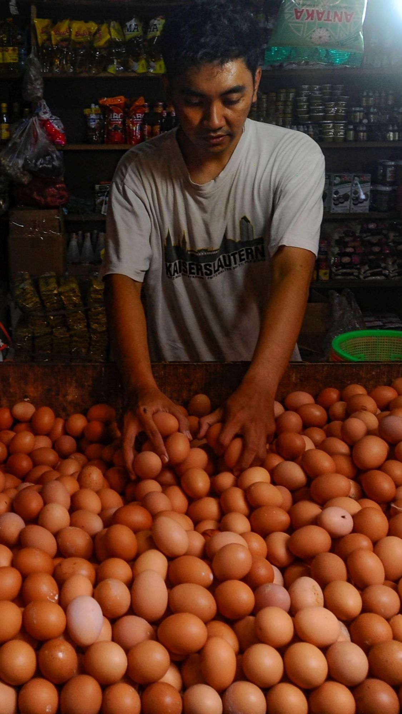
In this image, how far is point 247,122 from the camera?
5.89 feet

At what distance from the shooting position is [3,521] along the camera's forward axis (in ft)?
3.87

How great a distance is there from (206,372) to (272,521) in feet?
1.67

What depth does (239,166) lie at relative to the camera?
5.66 feet

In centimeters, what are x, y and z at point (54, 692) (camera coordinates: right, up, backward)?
(-22, -50, -91)

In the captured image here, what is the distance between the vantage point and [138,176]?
5.84 ft

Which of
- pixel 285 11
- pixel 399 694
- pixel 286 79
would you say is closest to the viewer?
pixel 399 694

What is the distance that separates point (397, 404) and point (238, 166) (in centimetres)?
79

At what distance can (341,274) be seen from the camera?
14.1ft

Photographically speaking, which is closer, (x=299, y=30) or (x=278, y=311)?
(x=278, y=311)

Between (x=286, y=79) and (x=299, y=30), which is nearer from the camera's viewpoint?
(x=299, y=30)

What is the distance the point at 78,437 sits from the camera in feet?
5.26

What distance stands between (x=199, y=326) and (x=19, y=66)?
109 inches

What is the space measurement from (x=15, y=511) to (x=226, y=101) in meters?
1.04

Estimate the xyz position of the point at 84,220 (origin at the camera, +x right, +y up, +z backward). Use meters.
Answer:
(-0.78, 0.92, -4.08)

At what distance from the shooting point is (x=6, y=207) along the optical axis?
3.92m

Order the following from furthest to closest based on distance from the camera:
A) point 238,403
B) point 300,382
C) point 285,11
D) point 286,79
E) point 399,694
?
point 286,79
point 285,11
point 300,382
point 238,403
point 399,694

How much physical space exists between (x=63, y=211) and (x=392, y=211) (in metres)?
2.25

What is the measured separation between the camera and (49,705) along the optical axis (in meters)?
0.89

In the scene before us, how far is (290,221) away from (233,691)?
1137 mm

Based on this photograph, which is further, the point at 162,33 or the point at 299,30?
the point at 299,30

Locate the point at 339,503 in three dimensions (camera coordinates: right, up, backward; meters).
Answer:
(0.28, -0.30, -1.24)

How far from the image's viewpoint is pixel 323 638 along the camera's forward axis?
0.99 metres
